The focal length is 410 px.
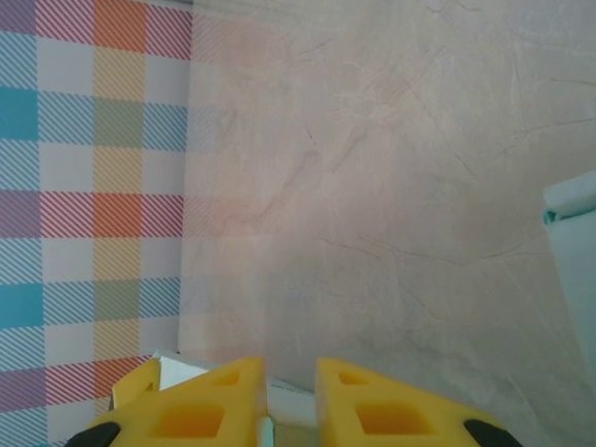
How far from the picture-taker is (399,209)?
196 mm

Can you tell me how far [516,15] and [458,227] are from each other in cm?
7.7

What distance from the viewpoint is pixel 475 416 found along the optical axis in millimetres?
65

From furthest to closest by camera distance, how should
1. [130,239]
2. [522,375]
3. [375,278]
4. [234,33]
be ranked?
[130,239] > [234,33] > [375,278] > [522,375]

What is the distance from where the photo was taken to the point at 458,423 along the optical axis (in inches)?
2.46

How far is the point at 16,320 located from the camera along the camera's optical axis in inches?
28.63

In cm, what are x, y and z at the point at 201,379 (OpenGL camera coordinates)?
(-1.9, -3.0, -7.8)

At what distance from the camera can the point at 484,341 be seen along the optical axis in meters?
0.151

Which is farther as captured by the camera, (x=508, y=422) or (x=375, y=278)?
(x=375, y=278)

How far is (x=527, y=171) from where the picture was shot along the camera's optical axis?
137mm

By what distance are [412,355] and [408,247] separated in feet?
0.162

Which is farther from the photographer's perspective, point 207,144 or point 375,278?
point 207,144

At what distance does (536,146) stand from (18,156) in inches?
31.14

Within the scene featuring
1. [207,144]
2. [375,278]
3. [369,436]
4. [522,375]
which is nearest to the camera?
[369,436]

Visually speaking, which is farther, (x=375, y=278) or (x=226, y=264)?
(x=226, y=264)

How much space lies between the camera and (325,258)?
26.2cm

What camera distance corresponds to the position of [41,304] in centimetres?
74.2

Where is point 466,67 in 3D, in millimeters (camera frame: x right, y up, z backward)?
(66, 61, -161)

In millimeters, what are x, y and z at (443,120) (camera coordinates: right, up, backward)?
(60, 43, -171)

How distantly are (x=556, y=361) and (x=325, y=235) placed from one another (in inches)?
6.01

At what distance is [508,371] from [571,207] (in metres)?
0.083

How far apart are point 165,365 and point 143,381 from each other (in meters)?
0.016

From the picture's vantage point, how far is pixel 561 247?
86mm
